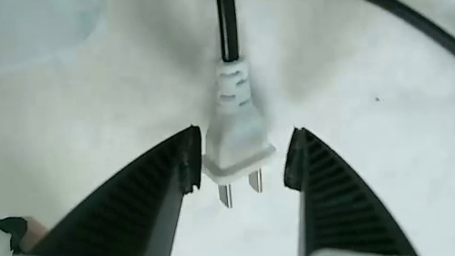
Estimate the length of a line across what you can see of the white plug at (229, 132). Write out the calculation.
True span ≈ 2.1 cm
Endpoints: (208, 129), (267, 138)
Span in the image = √((267 − 208)² + (138 − 129)²) = 60 px
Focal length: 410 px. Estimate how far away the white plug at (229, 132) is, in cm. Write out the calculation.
Distance = focal length × true span ÷ span in the image = 410 × 2.1 ÷ 60 = 14.3 cm
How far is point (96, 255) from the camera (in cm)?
8.4
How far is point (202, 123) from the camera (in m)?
0.15
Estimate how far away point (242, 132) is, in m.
0.14
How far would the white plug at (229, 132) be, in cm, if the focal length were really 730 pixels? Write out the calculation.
Distance = focal length × true span ÷ span in the image = 730 × 2.1 ÷ 60 = 25.6 cm
